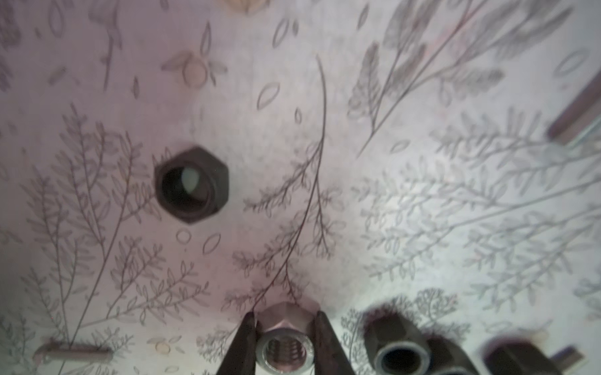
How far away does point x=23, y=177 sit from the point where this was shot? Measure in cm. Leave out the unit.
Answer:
7.5
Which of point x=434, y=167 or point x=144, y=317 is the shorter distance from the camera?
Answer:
point x=434, y=167
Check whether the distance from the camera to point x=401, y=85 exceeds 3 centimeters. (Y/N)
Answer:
Y.
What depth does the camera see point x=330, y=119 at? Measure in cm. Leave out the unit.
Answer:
6.9
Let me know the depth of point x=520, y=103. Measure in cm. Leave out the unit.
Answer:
6.7
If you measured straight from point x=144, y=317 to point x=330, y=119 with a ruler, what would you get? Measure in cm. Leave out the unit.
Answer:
10.9
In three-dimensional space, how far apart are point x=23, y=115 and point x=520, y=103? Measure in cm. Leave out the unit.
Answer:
15.2
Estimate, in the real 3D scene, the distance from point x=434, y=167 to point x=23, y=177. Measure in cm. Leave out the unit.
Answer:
14.1
